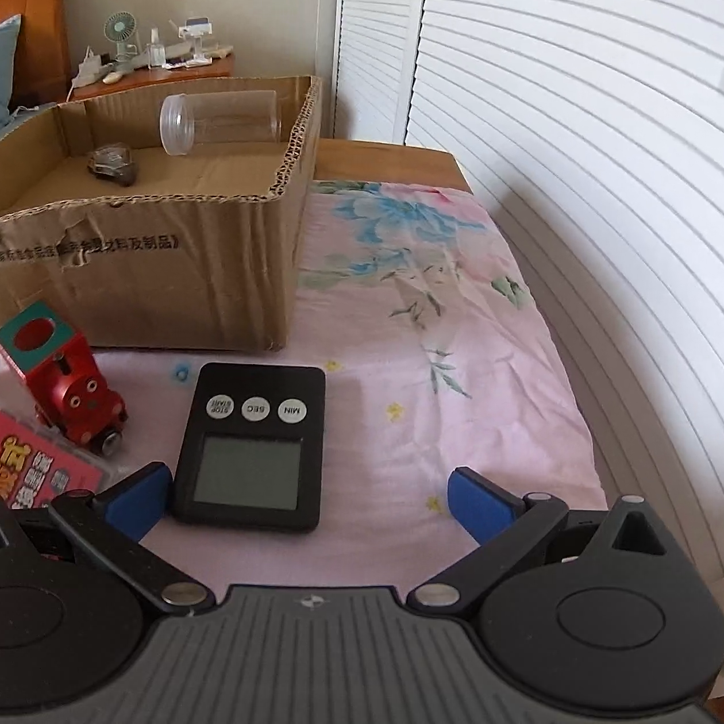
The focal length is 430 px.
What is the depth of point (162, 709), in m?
0.04
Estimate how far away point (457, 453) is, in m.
0.16
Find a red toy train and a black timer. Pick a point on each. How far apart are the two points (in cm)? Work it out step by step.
Red toy train: pixel (68, 388), depth ≈ 12.6 cm
Black timer: pixel (251, 445), depth ≈ 15.4 cm
Gap across the image ≈ 6.3 cm
Depth gap = 15.4 − 12.6 = 2.8 cm
Straight-line distance = √(gap across the image² + depth gap²) = √(6.3² + 2.8²) = 6.9 cm
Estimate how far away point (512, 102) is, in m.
0.35
